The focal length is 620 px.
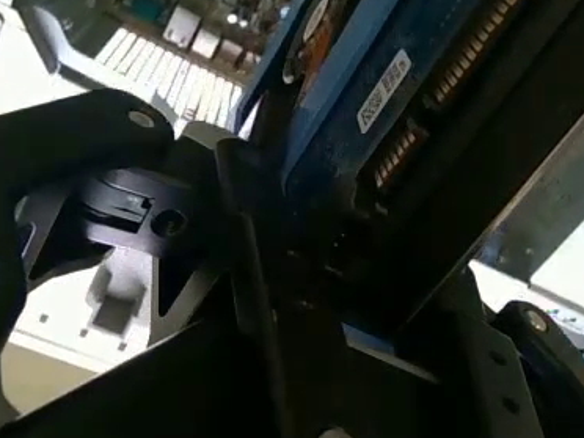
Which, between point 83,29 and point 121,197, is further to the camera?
point 83,29

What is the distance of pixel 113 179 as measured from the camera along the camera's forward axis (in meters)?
0.097

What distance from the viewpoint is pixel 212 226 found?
104mm

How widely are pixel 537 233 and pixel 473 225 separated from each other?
30.4cm

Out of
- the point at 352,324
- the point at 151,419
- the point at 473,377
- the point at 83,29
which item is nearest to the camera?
the point at 151,419

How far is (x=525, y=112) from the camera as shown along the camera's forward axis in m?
0.087

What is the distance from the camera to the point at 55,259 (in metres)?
0.096

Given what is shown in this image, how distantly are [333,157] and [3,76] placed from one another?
9.53 inches

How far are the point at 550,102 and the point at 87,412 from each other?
0.234 ft

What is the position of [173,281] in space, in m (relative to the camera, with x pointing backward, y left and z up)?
(-0.107, 0.020, -0.011)

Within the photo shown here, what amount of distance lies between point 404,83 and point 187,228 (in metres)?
0.043

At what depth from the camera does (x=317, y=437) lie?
6.5 centimetres

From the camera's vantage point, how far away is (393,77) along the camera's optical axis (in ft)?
0.336

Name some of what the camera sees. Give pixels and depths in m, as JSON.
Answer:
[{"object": "disk", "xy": [432, 43], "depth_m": 0.094}]

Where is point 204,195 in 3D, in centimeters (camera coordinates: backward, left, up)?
(-10.4, 1.4, 0.4)

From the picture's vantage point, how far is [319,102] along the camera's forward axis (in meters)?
0.123

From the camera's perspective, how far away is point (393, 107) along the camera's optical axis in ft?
0.324

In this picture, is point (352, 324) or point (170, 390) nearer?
point (170, 390)
